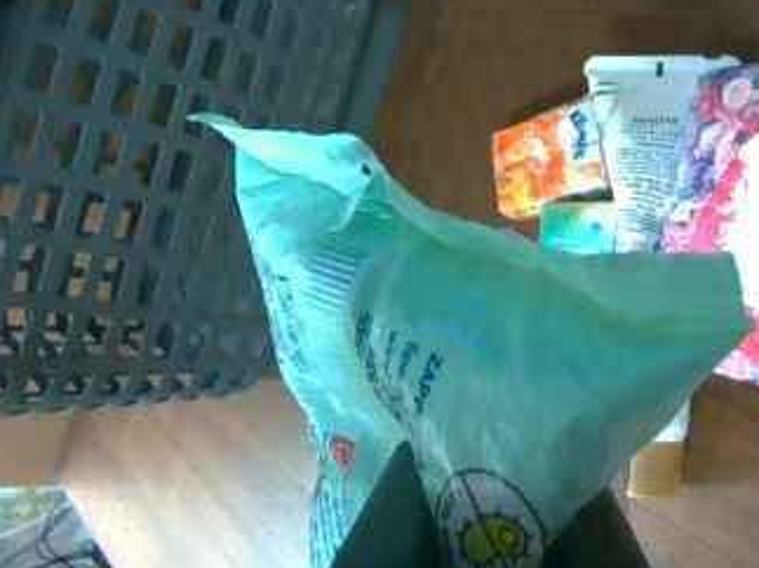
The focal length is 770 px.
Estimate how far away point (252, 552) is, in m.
0.572
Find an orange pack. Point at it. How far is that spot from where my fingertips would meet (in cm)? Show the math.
Where the fingertips would meet: pixel (478, 484), depth ≈ 9.5 cm
Orange pack: pixel (546, 149), depth ≈ 43.0 cm
Ahead = object depth − fingertip depth = 43.0 − 9.5 = 33.5 cm
Right of the fingertips ≈ 3.8 cm
Down from the fingertips ≈ -6.6 cm
Total distance = √(ahead² + right² + down²) = √(33.5² + 3.8² + (-6.6)²) = 34.4 cm
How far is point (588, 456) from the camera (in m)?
0.077
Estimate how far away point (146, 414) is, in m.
0.732
